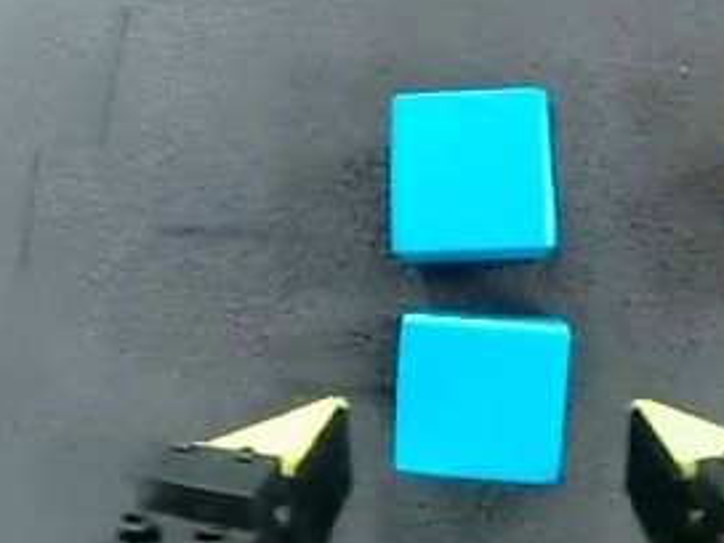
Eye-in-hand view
Prompt: Tell me the distance between point (x=246, y=200) and point (x=469, y=310).
A: 0.063 metres
B: 0.113 metres
Response: A

Prompt: Give the depth of point (x=634, y=19) relative to the camera.
A: 0.119 metres
B: 0.452 metres
C: 0.232 metres
Response: A

Prompt: What's the depth to point (x=246, y=200)?
A: 0.082 metres
B: 0.144 metres
C: 0.250 metres
D: 0.437 metres
Response: B

